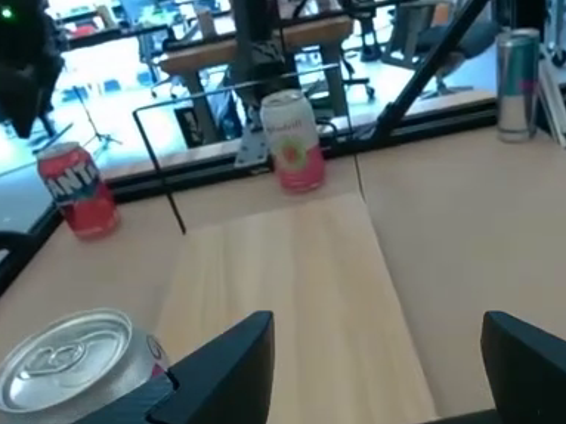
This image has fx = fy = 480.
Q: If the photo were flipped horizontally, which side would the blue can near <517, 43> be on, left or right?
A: left
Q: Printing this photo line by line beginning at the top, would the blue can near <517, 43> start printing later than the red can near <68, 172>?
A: no
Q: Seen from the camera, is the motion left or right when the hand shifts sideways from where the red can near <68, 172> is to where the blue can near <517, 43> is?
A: right
